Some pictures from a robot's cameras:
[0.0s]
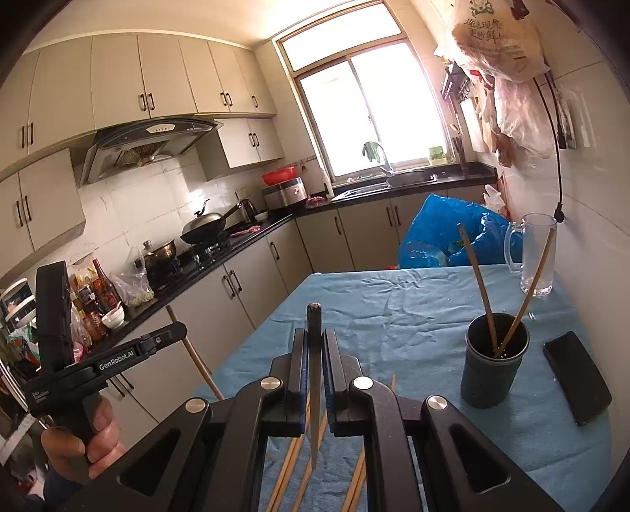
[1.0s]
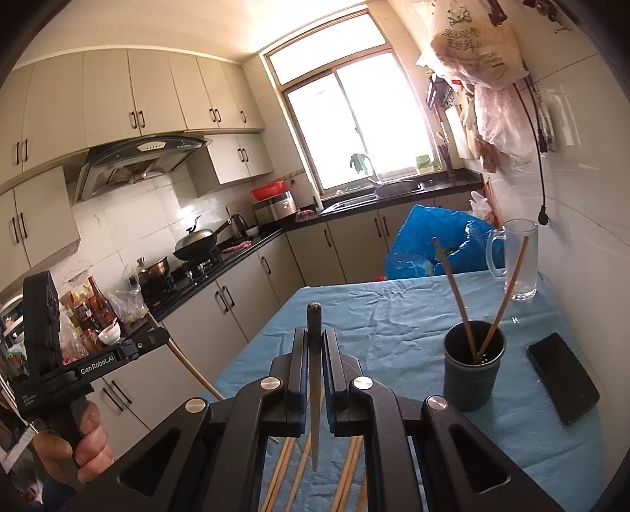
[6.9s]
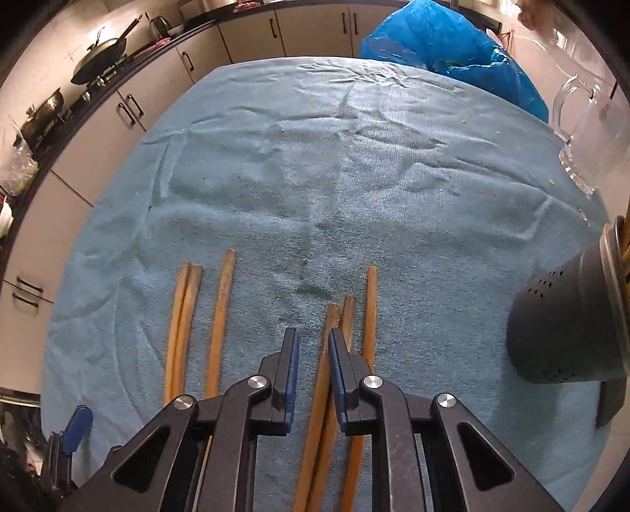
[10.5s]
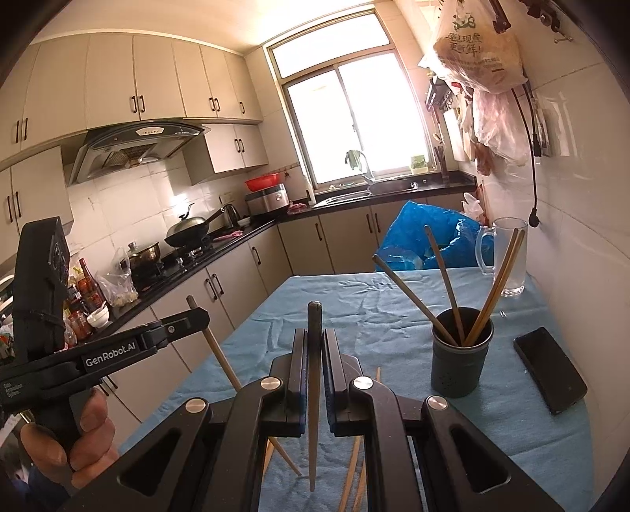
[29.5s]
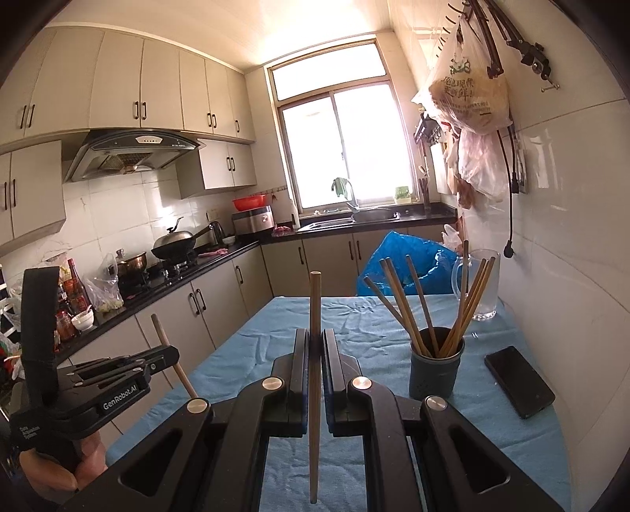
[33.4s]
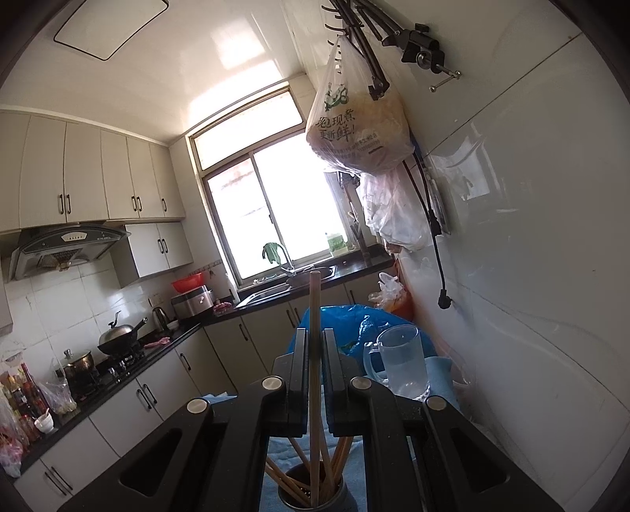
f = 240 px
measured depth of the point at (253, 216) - 7 feet
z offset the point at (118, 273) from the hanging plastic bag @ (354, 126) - 4 feet
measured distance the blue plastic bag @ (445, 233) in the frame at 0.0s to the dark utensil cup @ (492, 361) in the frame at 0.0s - 2 feet
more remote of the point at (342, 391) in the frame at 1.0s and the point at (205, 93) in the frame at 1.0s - The point at (205, 93) in the frame at 1.0s
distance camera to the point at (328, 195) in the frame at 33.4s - 7 feet
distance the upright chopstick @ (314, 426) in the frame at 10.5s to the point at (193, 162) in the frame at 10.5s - 7 feet
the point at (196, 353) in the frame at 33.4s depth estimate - 5 feet
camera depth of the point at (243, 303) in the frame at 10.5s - 5 feet
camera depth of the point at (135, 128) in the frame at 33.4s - 5 feet
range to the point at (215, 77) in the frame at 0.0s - 4 feet
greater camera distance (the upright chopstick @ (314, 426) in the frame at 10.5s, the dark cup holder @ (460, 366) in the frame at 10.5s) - The dark cup holder
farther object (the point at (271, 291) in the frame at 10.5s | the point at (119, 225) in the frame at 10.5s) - The point at (271, 291) in the frame at 10.5s
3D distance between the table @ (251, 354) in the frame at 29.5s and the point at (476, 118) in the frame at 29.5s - 3 feet
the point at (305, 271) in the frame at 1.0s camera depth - 6 feet
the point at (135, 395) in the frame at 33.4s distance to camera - 3 feet
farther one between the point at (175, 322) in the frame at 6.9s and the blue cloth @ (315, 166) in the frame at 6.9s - The blue cloth @ (315, 166) in the frame at 6.9s
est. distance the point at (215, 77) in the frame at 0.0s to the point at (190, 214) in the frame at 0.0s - 4 feet
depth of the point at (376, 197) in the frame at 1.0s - 5 feet
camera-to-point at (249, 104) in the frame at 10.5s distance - 6 feet
